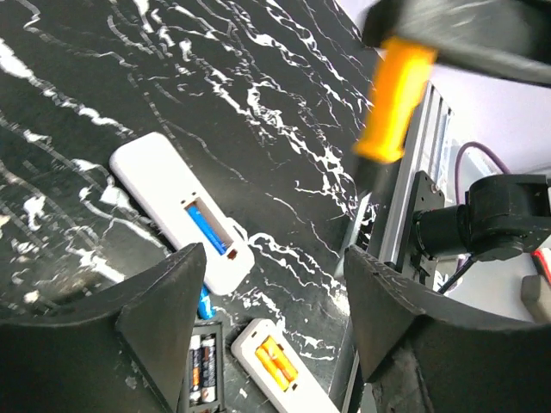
**Question:** Which side of the white remote near <183, 216> do I put my fingers on to slide it farther from the gripper, right or left, in the camera view?
**Answer:** Right

**Question:** Which side of the photo, bottom or top, should a crop start from so that the black remote near <204, 372> disappears before the white remote near <183, 216>?
**Answer:** Bottom

**Question:** Which half of the picture would contain the white remote near <183, 216>, left or right, after a flip that keeps the left and right edges where they are?
**Answer:** Left

